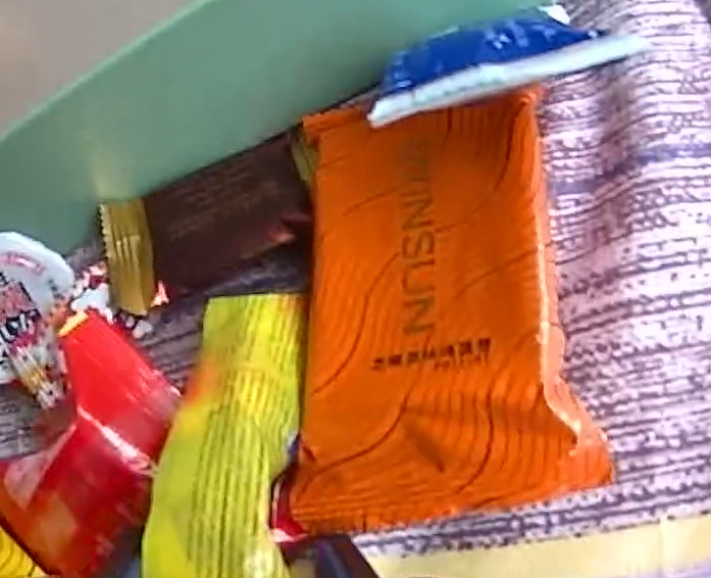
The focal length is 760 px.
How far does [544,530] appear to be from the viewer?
15.4cm

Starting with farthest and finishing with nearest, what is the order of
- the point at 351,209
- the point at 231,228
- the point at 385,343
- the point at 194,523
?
the point at 231,228 > the point at 351,209 > the point at 385,343 > the point at 194,523

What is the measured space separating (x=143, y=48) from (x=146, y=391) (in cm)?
8.9

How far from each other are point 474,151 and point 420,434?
6.7 cm

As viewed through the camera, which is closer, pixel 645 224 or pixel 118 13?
pixel 645 224

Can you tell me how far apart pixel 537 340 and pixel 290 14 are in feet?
0.35

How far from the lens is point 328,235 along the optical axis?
0.597 ft

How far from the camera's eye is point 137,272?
213mm

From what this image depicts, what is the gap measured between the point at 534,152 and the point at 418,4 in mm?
61

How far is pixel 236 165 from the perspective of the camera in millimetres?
226

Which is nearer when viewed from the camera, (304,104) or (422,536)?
(422,536)

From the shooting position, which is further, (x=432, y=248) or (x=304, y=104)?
(x=304, y=104)

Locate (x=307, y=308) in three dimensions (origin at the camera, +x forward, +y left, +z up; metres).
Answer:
(0.181, 0.011, -0.005)

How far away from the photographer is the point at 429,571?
0.16m

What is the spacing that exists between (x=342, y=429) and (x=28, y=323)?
0.13 m

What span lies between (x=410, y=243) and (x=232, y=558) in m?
0.08

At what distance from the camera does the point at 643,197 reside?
17.0 cm

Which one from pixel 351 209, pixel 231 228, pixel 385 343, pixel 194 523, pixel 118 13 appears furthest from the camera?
pixel 118 13

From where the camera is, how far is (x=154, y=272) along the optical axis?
0.687 feet

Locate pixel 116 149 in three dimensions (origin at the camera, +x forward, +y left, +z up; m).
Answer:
(0.215, 0.070, 0.042)

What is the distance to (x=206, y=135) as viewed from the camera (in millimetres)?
222

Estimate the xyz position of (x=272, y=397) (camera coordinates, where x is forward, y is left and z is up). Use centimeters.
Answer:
(15.5, 1.7, -2.2)

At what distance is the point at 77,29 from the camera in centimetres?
30.0
